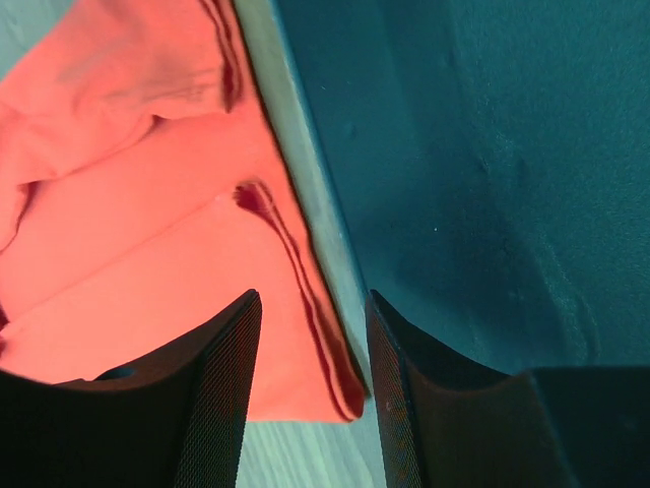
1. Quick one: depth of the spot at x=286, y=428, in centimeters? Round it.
It's 21 cm away.
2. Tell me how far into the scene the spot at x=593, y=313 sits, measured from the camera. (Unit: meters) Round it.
0.12 m from the camera.
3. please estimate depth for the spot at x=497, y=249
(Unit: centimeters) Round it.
It's 14 cm away.
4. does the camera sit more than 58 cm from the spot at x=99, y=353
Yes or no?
no
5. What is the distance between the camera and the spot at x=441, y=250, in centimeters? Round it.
That's 15 cm.
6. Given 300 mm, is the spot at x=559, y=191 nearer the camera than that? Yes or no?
yes
